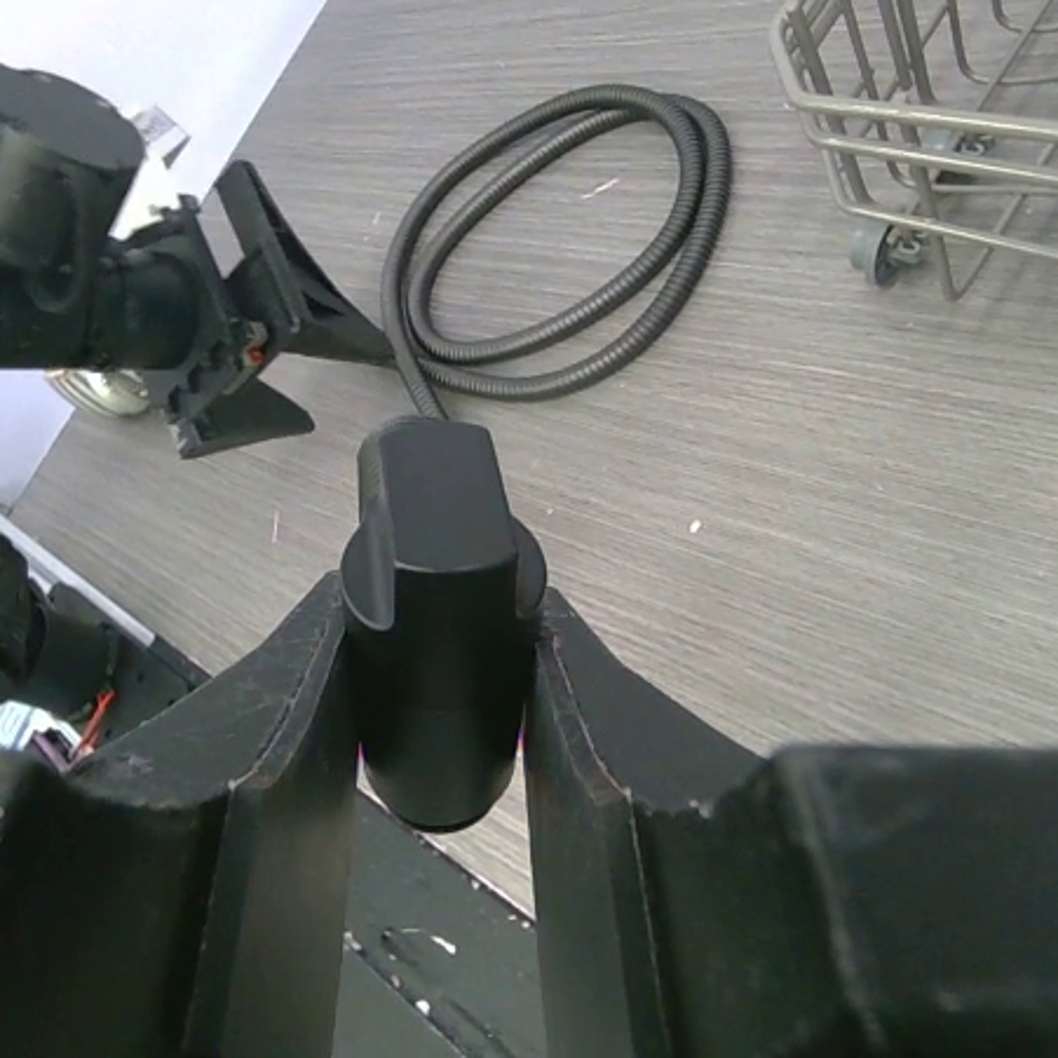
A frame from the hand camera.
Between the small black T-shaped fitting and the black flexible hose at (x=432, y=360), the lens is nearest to the small black T-shaped fitting.
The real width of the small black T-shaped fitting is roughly 0.9in.
